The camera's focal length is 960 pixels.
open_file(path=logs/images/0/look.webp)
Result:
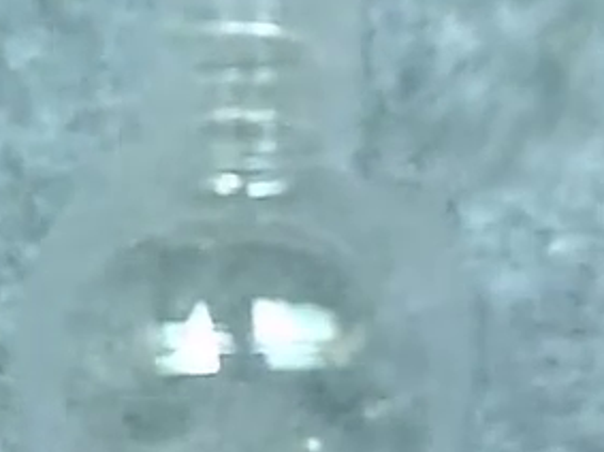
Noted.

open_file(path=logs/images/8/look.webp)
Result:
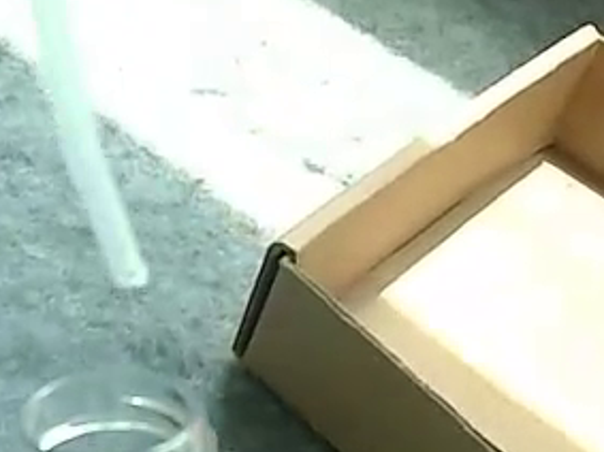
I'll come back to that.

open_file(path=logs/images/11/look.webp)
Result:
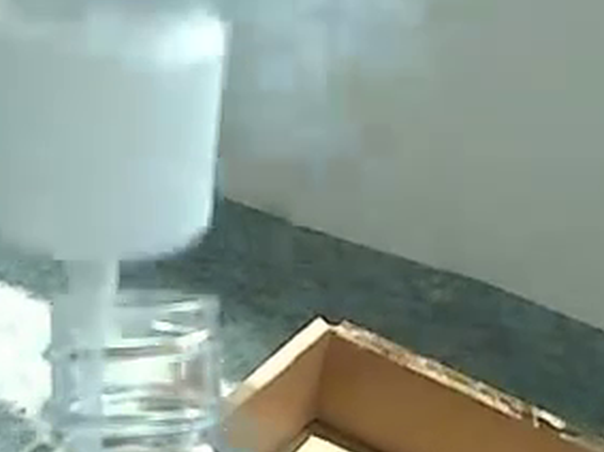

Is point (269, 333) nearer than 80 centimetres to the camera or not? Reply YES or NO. YES
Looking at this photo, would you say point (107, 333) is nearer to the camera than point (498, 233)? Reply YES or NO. YES
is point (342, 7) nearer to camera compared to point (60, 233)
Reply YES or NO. NO
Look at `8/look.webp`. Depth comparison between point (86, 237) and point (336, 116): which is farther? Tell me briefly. Out of point (86, 237) and point (336, 116), the one further from the camera is point (336, 116).
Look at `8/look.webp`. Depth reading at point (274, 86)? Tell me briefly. Point (274, 86) lies at roughly 32.0 centimetres from the camera.
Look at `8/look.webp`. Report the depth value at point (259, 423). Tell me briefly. Relative to the camera, point (259, 423) sits at a depth of 22.5 centimetres.
